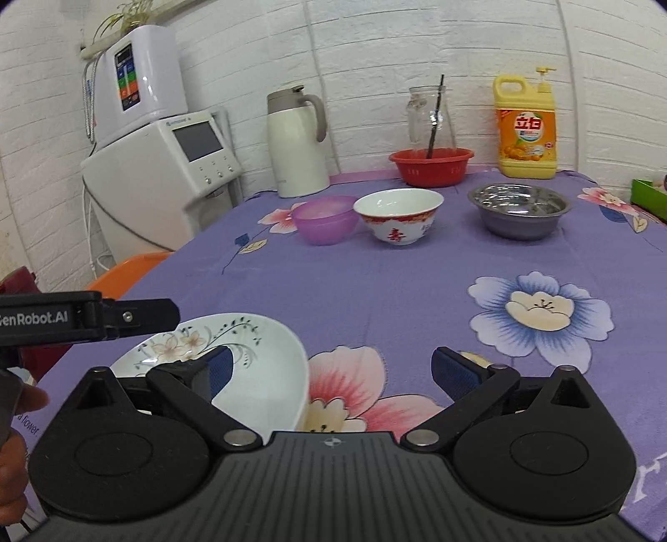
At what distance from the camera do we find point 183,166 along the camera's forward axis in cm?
62.8

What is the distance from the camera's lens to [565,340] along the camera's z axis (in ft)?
0.624

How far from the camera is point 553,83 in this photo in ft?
1.733

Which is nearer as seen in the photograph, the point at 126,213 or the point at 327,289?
the point at 327,289

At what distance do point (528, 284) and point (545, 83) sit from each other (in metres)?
0.554

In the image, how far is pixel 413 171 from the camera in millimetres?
588

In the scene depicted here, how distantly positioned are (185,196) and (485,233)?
63.3 centimetres

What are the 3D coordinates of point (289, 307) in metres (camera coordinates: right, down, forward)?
(-0.045, 0.035, 0.308)

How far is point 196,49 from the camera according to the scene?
0.678 metres

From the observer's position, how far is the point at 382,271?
0.338m

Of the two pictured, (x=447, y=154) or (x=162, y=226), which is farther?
(x=162, y=226)

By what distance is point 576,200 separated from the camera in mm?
417

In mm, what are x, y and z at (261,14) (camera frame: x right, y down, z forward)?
(-198, -689, 604)

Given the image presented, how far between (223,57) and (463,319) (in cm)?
89.0

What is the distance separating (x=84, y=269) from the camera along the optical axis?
2.577ft

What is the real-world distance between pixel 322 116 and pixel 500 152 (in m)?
0.409

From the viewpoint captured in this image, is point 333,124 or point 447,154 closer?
point 447,154
